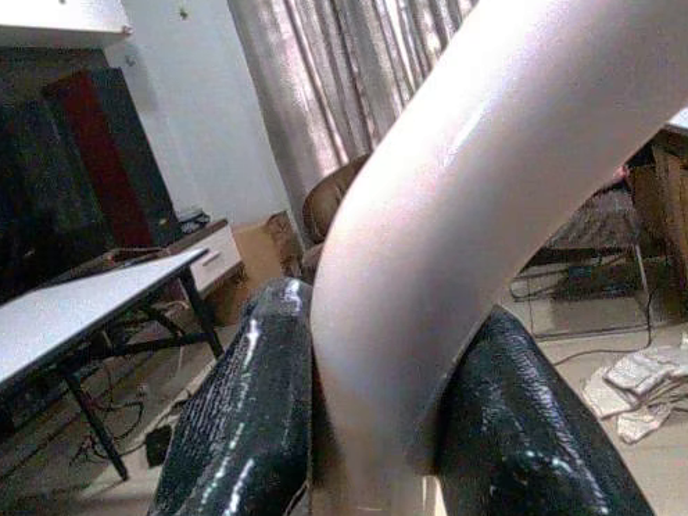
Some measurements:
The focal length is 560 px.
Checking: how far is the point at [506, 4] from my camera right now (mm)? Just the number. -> 63
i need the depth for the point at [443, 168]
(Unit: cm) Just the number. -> 6.3
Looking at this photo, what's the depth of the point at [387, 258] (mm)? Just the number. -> 66
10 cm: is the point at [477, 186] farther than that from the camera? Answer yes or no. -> no
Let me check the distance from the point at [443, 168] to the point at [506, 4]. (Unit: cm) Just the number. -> 2.0
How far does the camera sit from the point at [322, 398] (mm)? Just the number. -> 72
